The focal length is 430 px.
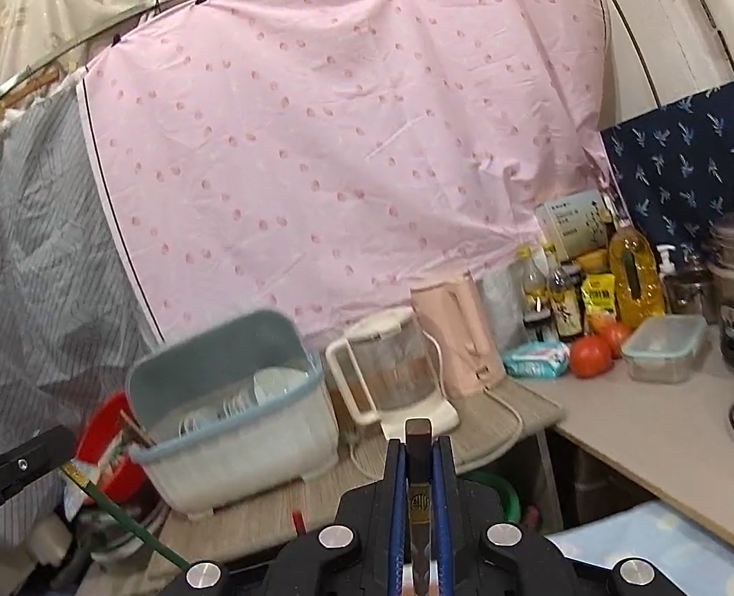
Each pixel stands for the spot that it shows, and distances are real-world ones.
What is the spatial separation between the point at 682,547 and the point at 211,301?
967mm

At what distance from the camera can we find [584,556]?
15.62 inches

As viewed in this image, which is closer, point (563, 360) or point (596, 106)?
point (563, 360)

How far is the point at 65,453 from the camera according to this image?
0.553ft

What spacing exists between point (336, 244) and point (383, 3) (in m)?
0.670

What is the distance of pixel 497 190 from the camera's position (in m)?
1.049

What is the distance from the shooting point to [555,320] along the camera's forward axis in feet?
3.173

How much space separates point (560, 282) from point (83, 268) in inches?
45.03

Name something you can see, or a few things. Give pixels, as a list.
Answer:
- dark chopstick (419, 505)

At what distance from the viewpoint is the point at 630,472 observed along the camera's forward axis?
0.463 m

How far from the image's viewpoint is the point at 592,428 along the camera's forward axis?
23.65 inches

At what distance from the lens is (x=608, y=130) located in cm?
100.0

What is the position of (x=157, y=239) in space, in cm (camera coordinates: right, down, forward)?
(-47.5, -14.1, 88.8)

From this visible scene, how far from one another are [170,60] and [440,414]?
3.307 feet

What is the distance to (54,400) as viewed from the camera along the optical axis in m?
0.848

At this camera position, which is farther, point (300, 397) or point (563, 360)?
point (563, 360)

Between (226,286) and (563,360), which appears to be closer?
(563,360)

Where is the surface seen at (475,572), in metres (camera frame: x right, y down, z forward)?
(0.018, 0.047, 0.062)
